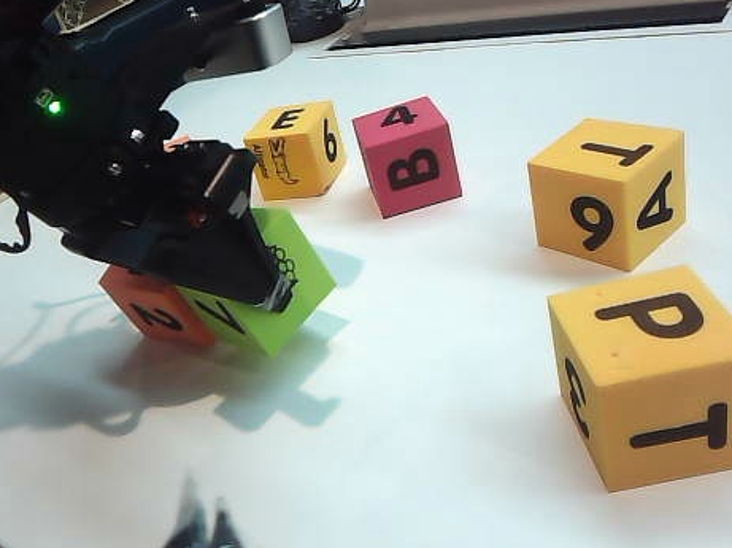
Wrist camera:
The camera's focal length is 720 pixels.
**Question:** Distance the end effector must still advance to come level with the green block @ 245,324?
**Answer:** Approx. 201 millimetres

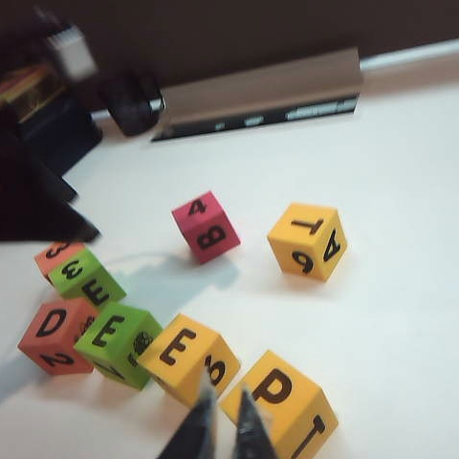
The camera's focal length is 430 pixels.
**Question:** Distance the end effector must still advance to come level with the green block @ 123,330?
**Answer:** Approx. 206 millimetres

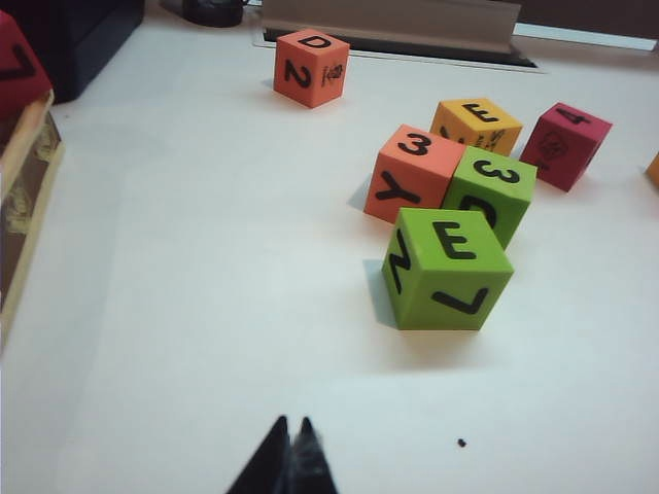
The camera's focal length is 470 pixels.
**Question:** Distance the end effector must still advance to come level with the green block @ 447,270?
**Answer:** Approx. 137 millimetres

